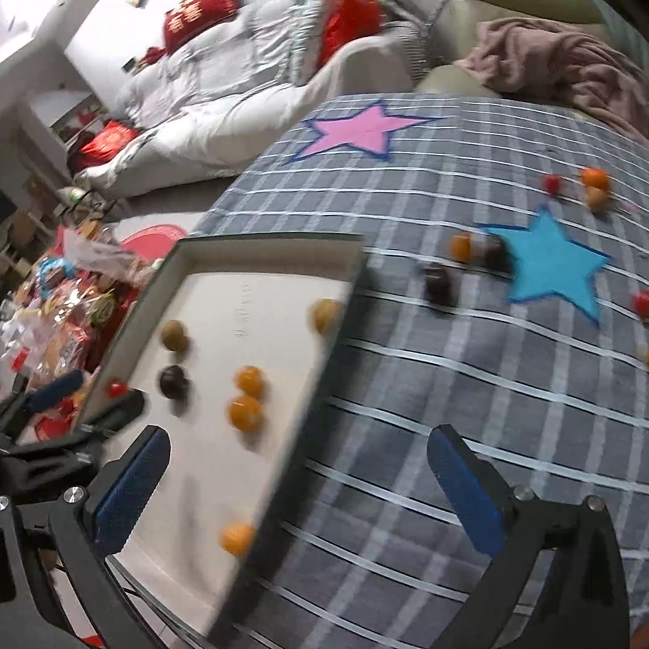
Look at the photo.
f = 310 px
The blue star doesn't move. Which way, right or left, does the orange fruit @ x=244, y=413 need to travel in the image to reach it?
Right

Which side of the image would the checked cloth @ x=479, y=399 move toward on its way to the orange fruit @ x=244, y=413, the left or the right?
Left

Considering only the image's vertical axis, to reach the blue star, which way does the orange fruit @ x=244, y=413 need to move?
Up

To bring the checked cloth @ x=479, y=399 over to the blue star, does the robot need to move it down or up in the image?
Up

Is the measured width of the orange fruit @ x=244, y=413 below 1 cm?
No

